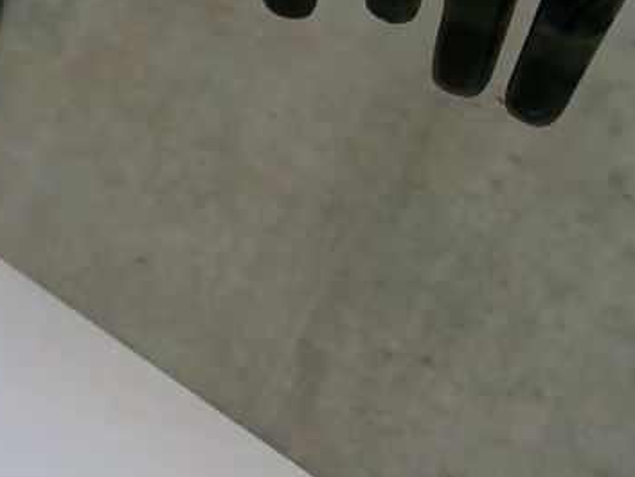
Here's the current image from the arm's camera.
Along the viewing direction, how far away is the surface at (276,105)? Measure in mm. Number only.
785
What is the true 3D distance from the surface at (276,105) to the surface at (522,166)? Measure in mm. Number only.
267
Would you say the surface at (465,416) sits under 960 mm away from the camera? Return a boolean.
True
Tell me the distance from the viewpoint to the surface at (522,166). Measure in mm. Number only.
696
